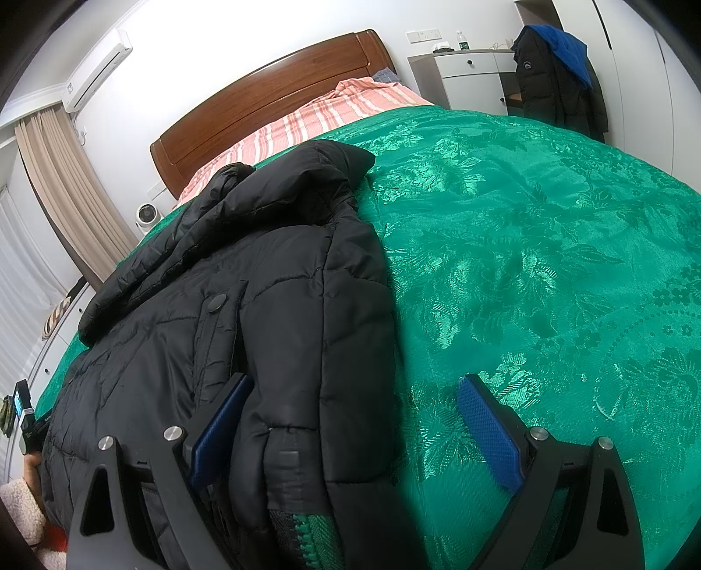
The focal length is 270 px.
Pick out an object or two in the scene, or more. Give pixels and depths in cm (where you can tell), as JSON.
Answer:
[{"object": "black puffer jacket", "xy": [245, 315], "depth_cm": 12.2}, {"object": "green bedspread", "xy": [547, 271], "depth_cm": 12.3}, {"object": "nightstand", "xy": [469, 75]}, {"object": "hanging dark coat", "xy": [556, 79]}]

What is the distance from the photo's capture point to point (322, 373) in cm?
8.7

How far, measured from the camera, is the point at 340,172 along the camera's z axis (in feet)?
0.624

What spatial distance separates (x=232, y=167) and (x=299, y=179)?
0.419ft

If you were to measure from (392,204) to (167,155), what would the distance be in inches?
83.12

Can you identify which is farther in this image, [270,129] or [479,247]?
[270,129]

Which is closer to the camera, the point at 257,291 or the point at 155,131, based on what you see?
the point at 257,291

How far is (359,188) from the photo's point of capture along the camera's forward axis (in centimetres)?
27.3

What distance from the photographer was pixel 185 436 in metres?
0.063

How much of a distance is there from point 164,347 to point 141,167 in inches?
93.16

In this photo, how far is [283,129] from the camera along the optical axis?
4.078ft

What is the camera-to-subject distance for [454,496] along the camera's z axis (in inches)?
2.87

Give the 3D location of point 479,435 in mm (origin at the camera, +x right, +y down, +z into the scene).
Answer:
(44, 48, 79)

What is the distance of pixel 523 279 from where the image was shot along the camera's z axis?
12.6cm

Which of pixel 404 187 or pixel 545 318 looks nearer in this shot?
pixel 545 318

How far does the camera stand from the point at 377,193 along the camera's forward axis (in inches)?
9.98

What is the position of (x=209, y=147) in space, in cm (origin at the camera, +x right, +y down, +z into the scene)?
(-99.7, -104.7, 144.8)

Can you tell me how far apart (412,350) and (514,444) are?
70 millimetres
